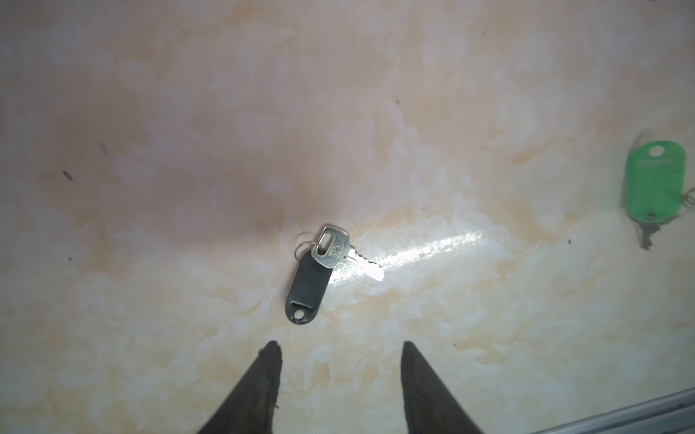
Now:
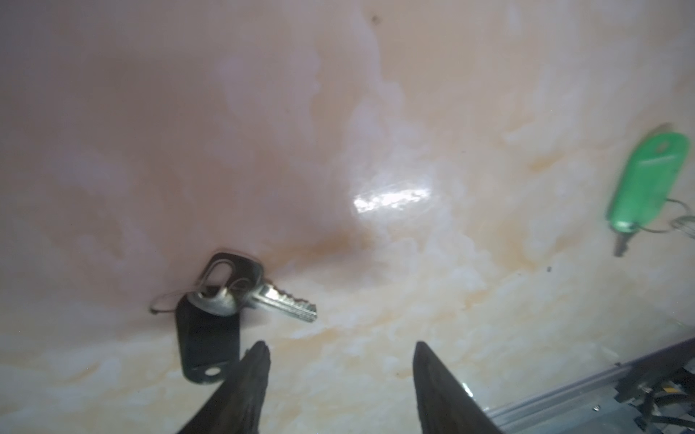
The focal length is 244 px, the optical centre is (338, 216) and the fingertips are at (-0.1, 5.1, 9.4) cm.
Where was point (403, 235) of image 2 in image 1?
[434, 214]
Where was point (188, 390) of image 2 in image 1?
[302, 334]
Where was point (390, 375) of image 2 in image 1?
[448, 345]
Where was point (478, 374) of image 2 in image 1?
[539, 359]
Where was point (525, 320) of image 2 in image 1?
[568, 296]
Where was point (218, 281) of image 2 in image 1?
[325, 245]
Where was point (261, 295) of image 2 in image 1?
[348, 256]
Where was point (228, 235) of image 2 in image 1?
[331, 216]
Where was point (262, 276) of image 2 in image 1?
[348, 243]
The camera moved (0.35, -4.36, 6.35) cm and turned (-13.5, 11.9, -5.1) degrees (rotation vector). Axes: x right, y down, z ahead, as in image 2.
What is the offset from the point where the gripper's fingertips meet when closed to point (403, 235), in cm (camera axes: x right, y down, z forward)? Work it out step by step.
Same point in image 1: (434, 214)
Lens distortion: small
With the camera's turn undone = (434, 214) rotated by (13.5, -11.9, 5.1) degrees = (383, 163)
Disparity in y = 163 - 235 = -72 px
Pixels from centre = 163 - 216 = -53 px
Depth = (focal length * move down - pixels from centre * move ahead) / disparity = (244 * (-4.36) - (-53) * 6.35) / (-72) = (-1063.84 - (-336.55)) / (-72) = -727.29 / (-72) = 10.1 cm
Right of the camera = (x - centre x) * depth / focal length = (403 - 338) * 10.1 / 244 = 2.7 cm
Down from the camera = (y - centre y) * depth / focal length = (235 - 216) * 10.1 / 244 = 0.8 cm
From the fingertips = (right, down, depth) - fingertips = (2.7, 0.8, 10.1) - (-0.1, 5.1, 9.4) = (2.8, -4.3, 0.7) cm
Would closing now pinch that exact spot? no
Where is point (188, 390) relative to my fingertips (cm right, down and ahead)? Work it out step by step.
Same point in image 1: (302, 334)
Lens distortion: small
With the camera's turn undone = (302, 334) rotated by (13.5, -11.9, 5.1) degrees = (245, 268)
Disparity in y = 268 - 390 = -122 px
Pixels from centre = 268 - 216 = 52 px
Depth = (focal length * move down - pixels from centre * move ahead) / disparity = (244 * (-4.36) - 52 * 6.35) / (-122) = (-1063.84 - 330.2) / (-122) = -1394.04 / (-122) = 11.4 cm
Right of the camera ≈ -7.0 cm
Down from the camera ≈ 7.6 cm
From the fingertips = (right, down, depth) - fingertips = (-7.0, 7.6, 11.4) - (-0.1, 5.1, 9.4) = (-6.9, 2.5, 2.0) cm
Would closing now pinch that exact spot? no
